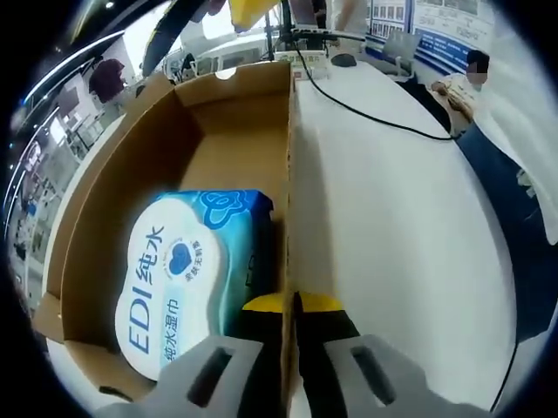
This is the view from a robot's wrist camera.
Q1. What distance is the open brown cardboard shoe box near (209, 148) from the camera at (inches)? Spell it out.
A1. Eight inches

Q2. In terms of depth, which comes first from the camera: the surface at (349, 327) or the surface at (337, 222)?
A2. The surface at (349, 327)

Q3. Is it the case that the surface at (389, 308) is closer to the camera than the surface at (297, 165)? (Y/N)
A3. Y

